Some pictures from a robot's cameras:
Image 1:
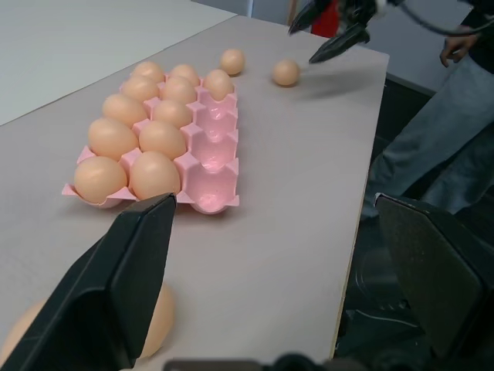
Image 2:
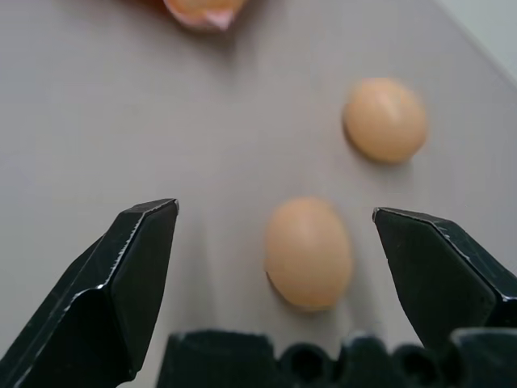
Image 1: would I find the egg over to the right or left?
left
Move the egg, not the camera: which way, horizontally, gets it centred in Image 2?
left
